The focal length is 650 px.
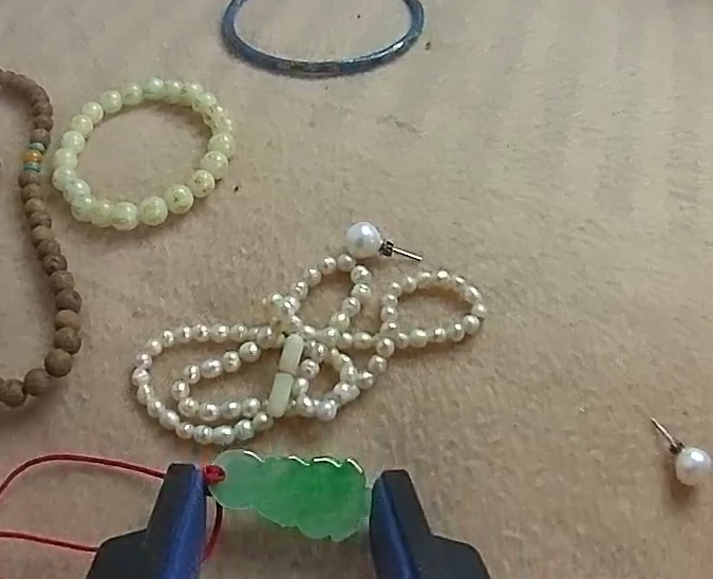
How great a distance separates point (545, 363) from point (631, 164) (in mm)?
75

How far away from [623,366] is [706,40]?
0.159m

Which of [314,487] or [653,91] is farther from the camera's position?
[653,91]

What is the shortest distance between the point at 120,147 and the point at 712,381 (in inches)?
6.94

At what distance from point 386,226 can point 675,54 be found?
14.2 centimetres

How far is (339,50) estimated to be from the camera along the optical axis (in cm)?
20.7

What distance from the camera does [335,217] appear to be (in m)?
0.168

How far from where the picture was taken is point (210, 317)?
0.152 m

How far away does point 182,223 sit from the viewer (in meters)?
0.167

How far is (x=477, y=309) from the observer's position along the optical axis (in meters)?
0.150

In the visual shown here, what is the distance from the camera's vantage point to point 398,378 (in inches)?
5.65

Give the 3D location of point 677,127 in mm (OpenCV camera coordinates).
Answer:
(106, -53, 189)

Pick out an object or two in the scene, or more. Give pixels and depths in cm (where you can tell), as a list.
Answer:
- red cord [0, 531]
- dark bangle [322, 19]
- pale bead bracelet [143, 167]
- green jade pendant [296, 495]: 12.2 cm
- pearl string [306, 352]

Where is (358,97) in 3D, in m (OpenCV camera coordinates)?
(0.001, -0.059, 0.194)

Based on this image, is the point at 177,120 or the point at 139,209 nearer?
the point at 139,209

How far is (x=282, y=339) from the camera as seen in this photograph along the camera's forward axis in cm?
14.7

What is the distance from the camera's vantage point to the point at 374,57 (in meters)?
0.203

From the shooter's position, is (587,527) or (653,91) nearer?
(587,527)
